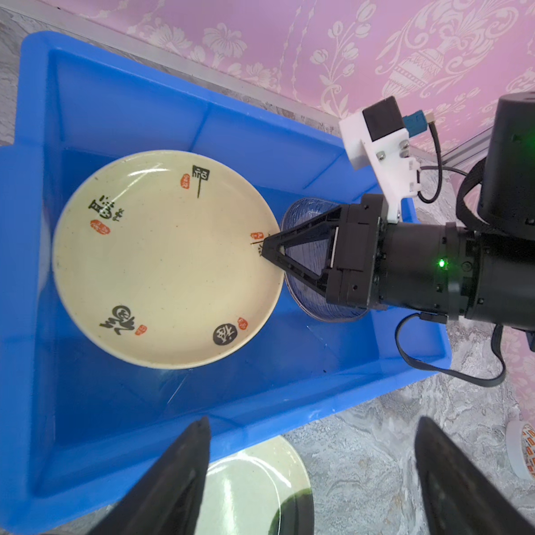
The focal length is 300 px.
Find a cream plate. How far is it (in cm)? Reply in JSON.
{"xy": [165, 260], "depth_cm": 23.0}
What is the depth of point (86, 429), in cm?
20.8
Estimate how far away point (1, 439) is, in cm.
12.4
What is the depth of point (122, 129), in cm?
24.0
